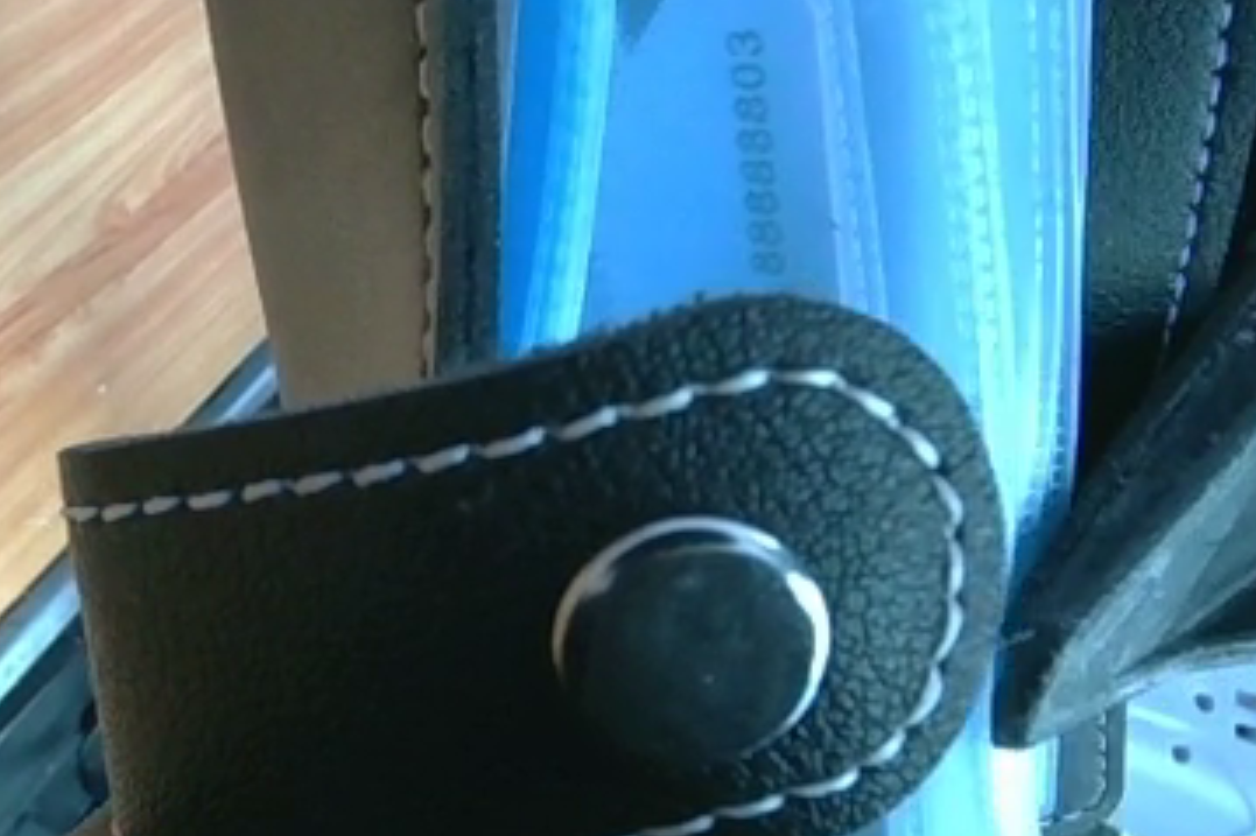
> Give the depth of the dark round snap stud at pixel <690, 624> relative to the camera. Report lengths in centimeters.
7.9 centimeters
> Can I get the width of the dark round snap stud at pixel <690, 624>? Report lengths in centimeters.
1.4 centimeters
